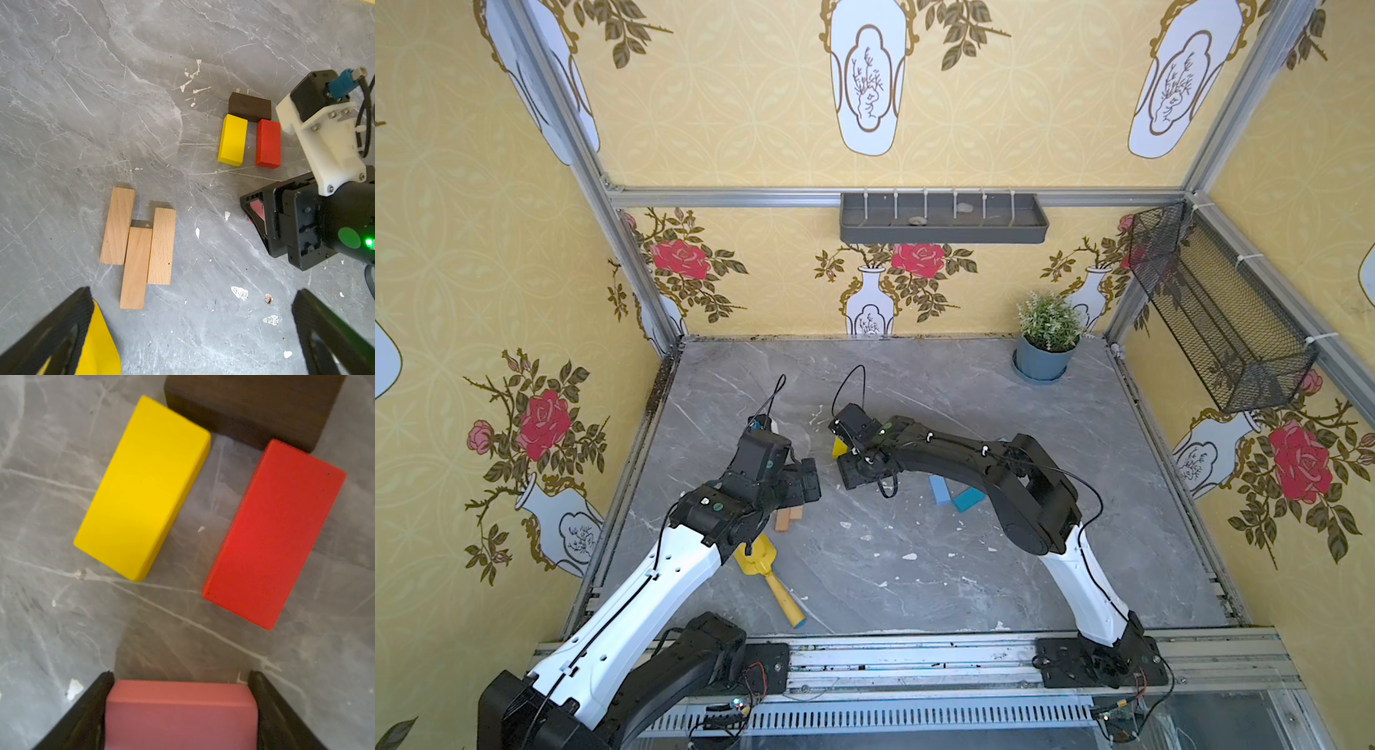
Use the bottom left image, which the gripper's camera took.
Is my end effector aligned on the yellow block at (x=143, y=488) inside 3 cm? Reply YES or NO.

NO

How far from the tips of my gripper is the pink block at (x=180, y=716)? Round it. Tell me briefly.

approx 2 cm

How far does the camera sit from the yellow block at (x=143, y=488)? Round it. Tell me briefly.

Maybe 7 cm.

